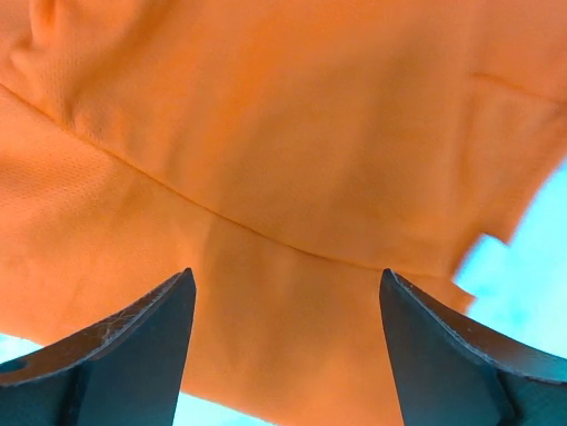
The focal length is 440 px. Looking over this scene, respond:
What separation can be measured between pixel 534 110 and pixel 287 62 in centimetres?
10.4

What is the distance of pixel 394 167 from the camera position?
0.175 meters

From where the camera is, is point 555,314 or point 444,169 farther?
point 555,314

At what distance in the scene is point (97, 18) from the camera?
0.129m

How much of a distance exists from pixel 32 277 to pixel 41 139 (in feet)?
0.174

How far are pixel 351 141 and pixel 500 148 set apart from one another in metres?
0.068

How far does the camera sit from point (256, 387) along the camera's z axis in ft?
0.606

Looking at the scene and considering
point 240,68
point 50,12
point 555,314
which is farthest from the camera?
point 555,314

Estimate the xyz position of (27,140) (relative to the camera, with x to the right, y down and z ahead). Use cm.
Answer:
(-8.3, -2.3, 14.2)

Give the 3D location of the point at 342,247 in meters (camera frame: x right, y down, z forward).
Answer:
(0.025, 0.014, 0.181)

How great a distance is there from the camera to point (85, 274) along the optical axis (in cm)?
16.5

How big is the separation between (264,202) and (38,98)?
8.2 cm

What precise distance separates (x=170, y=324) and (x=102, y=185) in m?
0.060

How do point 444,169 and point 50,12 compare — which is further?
point 444,169

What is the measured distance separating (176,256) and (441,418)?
0.369 ft

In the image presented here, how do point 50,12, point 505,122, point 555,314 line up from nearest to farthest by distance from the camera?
point 50,12 < point 505,122 < point 555,314

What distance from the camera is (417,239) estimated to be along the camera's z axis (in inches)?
7.36

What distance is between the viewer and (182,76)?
0.494 feet

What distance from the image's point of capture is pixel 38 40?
130mm

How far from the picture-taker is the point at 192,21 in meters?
0.148

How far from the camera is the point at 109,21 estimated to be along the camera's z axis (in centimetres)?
13.0

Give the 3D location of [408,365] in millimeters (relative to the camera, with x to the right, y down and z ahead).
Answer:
(34, 41, 115)
